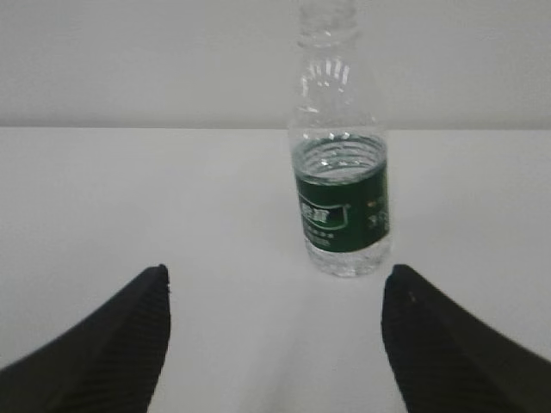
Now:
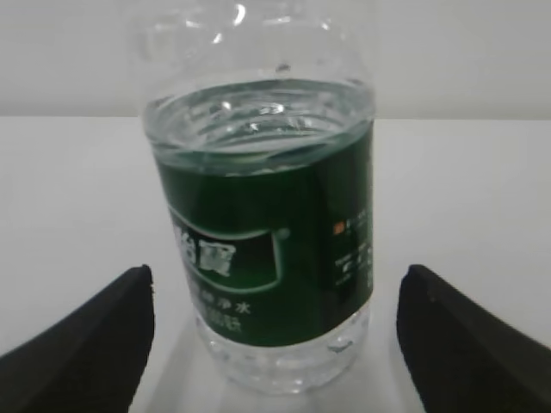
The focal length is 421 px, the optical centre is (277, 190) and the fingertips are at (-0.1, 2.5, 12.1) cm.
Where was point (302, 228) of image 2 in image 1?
[355, 204]
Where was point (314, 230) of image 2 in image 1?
[360, 205]
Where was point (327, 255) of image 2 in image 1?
[365, 215]
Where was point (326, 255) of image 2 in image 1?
[365, 215]
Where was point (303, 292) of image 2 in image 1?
[355, 230]
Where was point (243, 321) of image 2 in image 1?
[330, 241]
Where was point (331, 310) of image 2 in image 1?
[367, 238]
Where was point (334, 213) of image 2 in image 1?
[368, 198]
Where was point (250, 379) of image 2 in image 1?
[331, 268]
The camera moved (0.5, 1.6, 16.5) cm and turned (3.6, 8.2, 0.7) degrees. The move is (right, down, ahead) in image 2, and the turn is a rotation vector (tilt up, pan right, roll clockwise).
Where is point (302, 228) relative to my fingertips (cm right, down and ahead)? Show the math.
Same point in image 1: (355, 204)
Lens distortion: small
Corrected for the turn = (355, 204) rotated by (-3.6, -8.2, -0.7) degrees = (294, 230)
Disparity in x = 294 - 302 = -8 px, too small to triangulate
Depth ≈ 10.0 cm
Right of the camera = (x - centre x) × depth / focal length = (302 - 277) × 10.0 / 421 = 0.6 cm
Down from the camera = (y - centre y) × depth / focal length = (228 - 190) × 10.0 / 421 = 0.9 cm
Offset = (right, down, depth) - fingertips = (0.6, 0.9, 10.0) - (-0.1, 2.5, 12.1) = (0.7, -1.6, -2.1) cm
Would the fingertips close on that exact spot? no
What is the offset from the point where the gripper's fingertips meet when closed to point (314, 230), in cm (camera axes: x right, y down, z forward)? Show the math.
Same point in image 1: (360, 205)
Lens distortion: small, but the shift is too small to rely on once the turn is undone
Depth ≈ 10.2 cm
Right of the camera = (x - centre x) × depth / focal length = (314 - 277) × 10.2 / 421 = 0.9 cm
Down from the camera = (y - centre y) × depth / focal length = (230 - 190) × 10.2 / 421 = 1.0 cm
Offset = (right, down, depth) - fingertips = (0.9, 1.0, 10.2) - (-0.1, 2.5, 12.1) = (1.0, -1.5, -1.9) cm
Would the fingertips close on that exact spot? no
